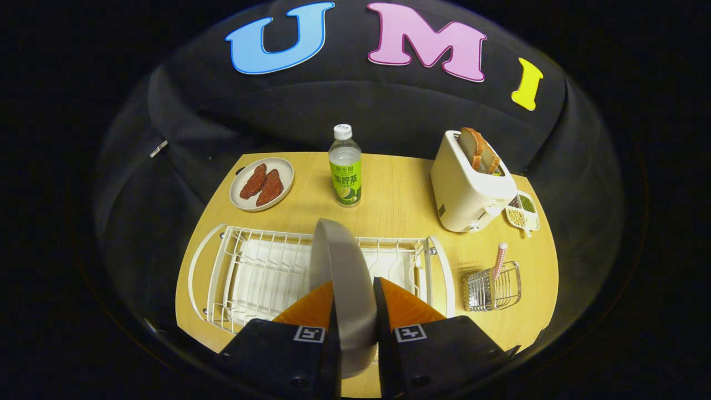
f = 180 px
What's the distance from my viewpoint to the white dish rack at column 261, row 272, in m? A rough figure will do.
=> I'd estimate 0.32 m.
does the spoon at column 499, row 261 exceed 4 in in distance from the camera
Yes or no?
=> Yes
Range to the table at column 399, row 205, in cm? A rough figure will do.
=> It's roughly 43 cm from the lens.
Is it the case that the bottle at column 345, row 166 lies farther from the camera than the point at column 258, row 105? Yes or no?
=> No
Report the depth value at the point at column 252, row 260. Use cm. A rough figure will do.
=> 33 cm from the camera.
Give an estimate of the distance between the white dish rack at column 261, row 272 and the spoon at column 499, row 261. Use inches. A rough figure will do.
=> Around 17 in, point to point.
